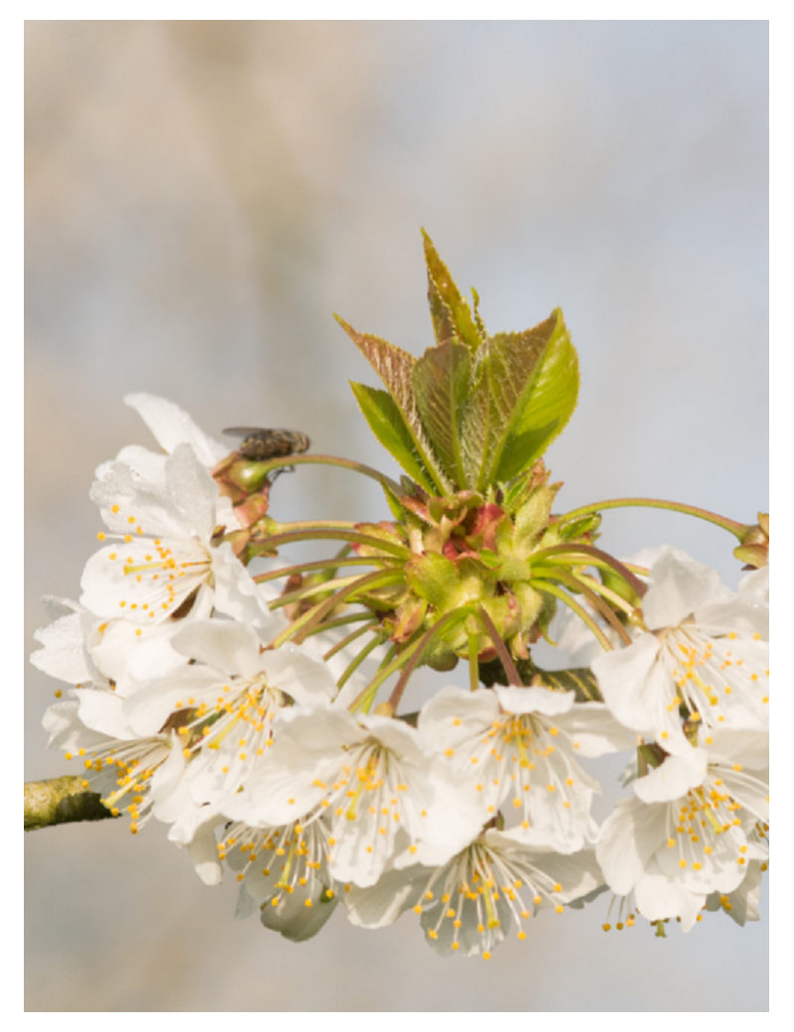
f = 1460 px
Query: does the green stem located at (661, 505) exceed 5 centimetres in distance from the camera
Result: yes
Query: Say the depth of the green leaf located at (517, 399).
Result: about 11.9 centimetres
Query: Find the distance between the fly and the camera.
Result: about 14.1 centimetres
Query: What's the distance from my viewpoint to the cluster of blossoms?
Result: about 12.1 centimetres
